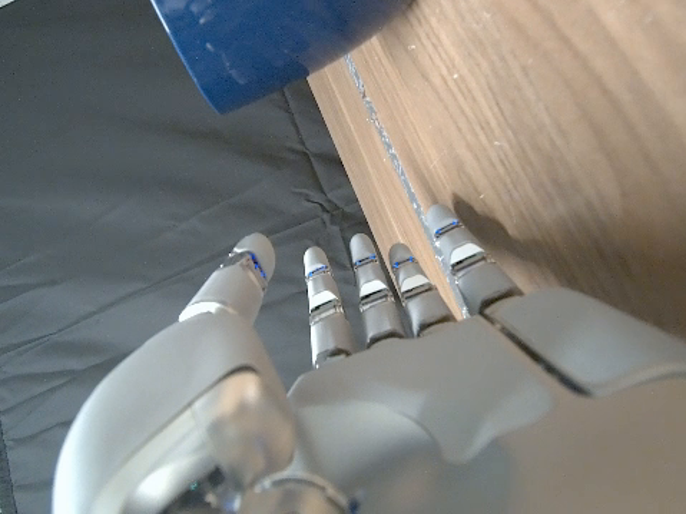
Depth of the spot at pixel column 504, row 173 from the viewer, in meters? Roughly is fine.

0.14 meters

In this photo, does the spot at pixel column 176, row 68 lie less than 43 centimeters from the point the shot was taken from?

No

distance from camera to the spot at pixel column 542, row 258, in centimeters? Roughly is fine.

14 centimeters

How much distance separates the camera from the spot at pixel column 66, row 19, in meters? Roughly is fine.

0.67 meters

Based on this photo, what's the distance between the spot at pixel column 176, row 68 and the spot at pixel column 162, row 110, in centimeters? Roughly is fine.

9 centimeters

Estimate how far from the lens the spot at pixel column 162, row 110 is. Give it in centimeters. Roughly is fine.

63 centimeters

